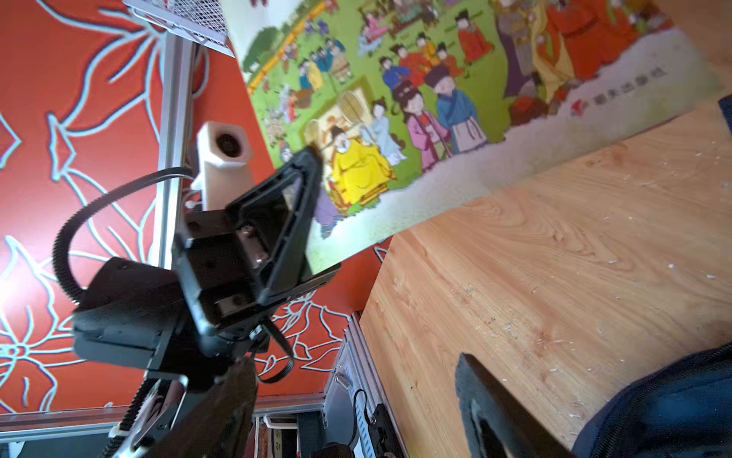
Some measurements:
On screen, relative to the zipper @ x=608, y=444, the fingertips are higher.
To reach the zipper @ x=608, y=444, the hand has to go right.
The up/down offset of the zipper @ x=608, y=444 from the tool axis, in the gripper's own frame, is 12 cm down.
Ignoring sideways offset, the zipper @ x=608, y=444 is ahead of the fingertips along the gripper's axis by 3 cm.
